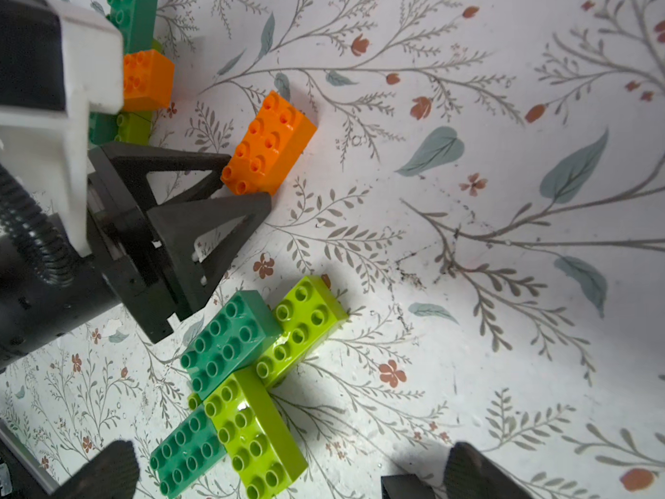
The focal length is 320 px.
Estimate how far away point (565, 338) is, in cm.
14.6
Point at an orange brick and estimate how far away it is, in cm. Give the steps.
Location: (280, 132)
Endpoints: (245, 136), (292, 166)
Size in the image = √((292 - 245)² + (166 - 136)²) = 56 px
True size ≈ 3.6 cm
Distance = focal length × true size / size in the image = 320 × 3.6 / 56 = 20.6 cm
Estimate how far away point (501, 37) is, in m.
0.16
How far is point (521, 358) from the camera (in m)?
0.15
